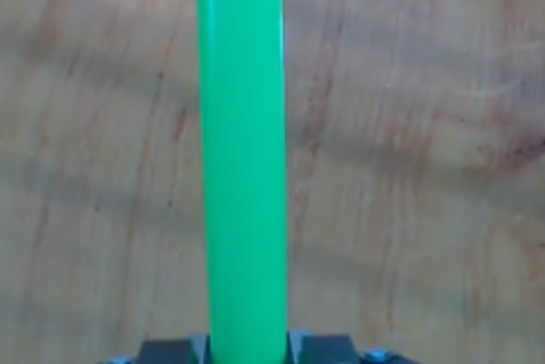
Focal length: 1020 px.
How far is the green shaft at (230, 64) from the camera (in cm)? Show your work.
Actual span ≈ 1.1 cm
Edges: (199, 65), (280, 63)
Span in the image = sqrt((280 - 199)^2 + (65 - 63)^2) = 81 px
Distance from the camera = focal length * actual span / span in the image = 1020 * 1.1 / 81 = 13.9 cm
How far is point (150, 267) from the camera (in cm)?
31.5
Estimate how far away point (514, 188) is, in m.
0.334
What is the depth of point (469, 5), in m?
0.353
